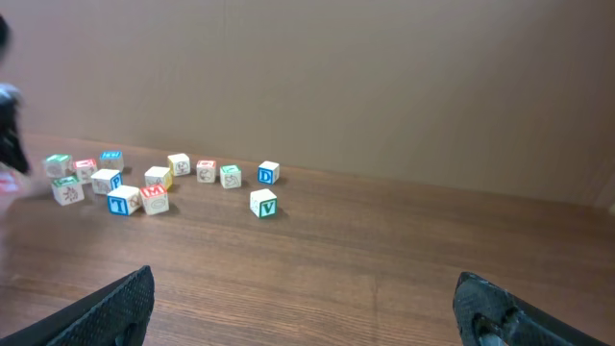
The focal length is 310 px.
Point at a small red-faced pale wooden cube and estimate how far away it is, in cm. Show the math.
Position in the image: (84, 166)
Endpoints: (84, 159), (88, 183)
Apparent span = sqrt((88 - 84)**2 + (183 - 159)**2) = 24 px
Actual span ~ 3.9 cm
Depth = focal length * actual span / apparent span = 310 * 3.9 / 24 = 50.4 cm
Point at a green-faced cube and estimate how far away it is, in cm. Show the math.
Position in the image: (67, 187)
Endpoints: (64, 177), (71, 203)
Apparent span = sqrt((71 - 64)**2 + (203 - 177)**2) = 27 px
Actual span ~ 3.8 cm
Depth = focal length * actual span / apparent span = 310 * 3.8 / 27 = 43.6 cm
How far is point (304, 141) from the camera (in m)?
0.61
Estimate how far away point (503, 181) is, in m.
0.59
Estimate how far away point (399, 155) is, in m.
0.59
